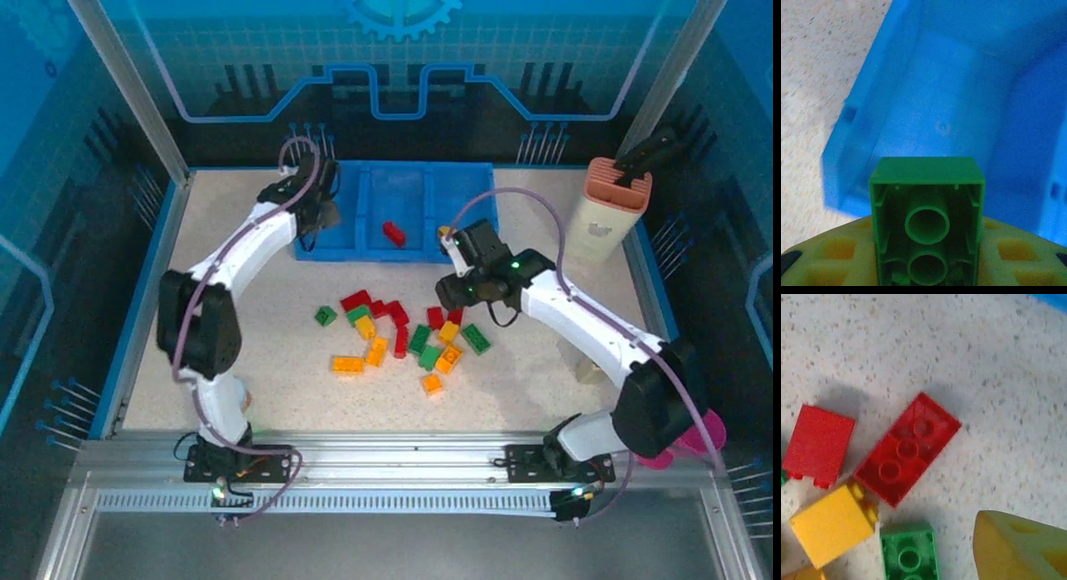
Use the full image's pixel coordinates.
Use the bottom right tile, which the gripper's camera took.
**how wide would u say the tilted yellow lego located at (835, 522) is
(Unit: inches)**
Best guess: 1.2 in.

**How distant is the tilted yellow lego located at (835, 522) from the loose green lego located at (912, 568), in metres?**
Roughly 0.052 m.

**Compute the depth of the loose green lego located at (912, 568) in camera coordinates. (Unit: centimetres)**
I'd say 20.7 cm.

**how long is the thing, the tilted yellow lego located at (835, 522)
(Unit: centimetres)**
It measures roughly 4.8 cm.

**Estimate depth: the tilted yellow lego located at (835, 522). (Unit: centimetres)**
That's 20.1 cm.

